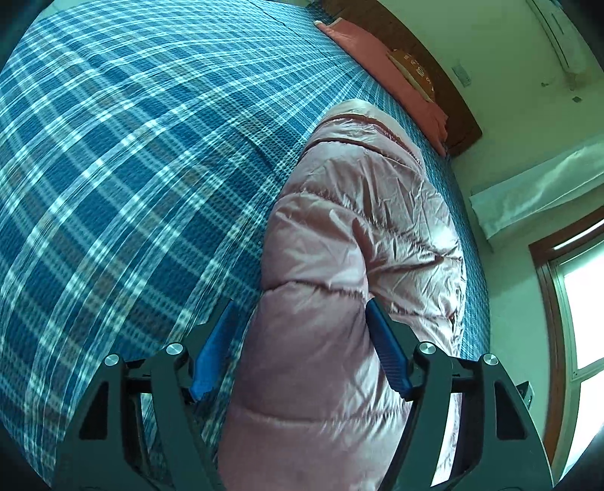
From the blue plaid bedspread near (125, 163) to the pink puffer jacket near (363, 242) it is 5.8 inches.
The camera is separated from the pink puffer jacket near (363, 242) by 4.7 inches.
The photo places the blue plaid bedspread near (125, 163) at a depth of 4.2 inches.
